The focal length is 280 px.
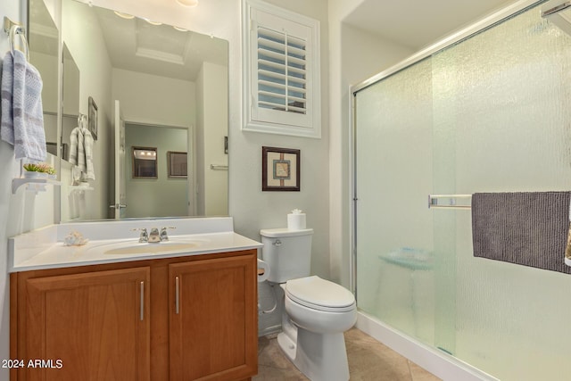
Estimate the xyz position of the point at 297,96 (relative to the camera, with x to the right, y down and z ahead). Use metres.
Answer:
(0.10, -0.74, 2.25)

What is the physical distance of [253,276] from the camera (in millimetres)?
1466

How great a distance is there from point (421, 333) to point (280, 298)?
3.10 feet

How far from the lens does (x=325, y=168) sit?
7.82ft

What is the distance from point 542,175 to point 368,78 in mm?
1285

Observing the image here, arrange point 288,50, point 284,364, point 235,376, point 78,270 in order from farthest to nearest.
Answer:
point 288,50 → point 284,364 → point 235,376 → point 78,270

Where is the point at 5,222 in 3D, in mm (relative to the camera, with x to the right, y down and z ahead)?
(-1014, 116, 1027)

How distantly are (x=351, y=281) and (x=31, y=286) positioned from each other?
1993 mm

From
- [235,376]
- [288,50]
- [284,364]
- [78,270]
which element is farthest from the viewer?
[288,50]

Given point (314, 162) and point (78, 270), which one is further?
point (314, 162)

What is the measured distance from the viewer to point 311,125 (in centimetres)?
229

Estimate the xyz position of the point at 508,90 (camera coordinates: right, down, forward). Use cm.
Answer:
(109, -49, 138)

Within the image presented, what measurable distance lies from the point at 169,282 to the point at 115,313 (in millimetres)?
230

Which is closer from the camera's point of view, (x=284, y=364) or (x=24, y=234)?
(x=24, y=234)

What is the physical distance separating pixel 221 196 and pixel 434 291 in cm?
149

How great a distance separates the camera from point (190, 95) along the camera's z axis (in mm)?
1891

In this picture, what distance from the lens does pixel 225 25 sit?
1.99m

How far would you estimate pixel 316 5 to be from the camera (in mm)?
2346

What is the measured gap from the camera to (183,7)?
1861mm

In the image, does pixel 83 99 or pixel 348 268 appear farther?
pixel 348 268

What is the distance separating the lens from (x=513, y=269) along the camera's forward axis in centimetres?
142

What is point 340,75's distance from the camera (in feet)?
7.47

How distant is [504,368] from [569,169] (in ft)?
3.31
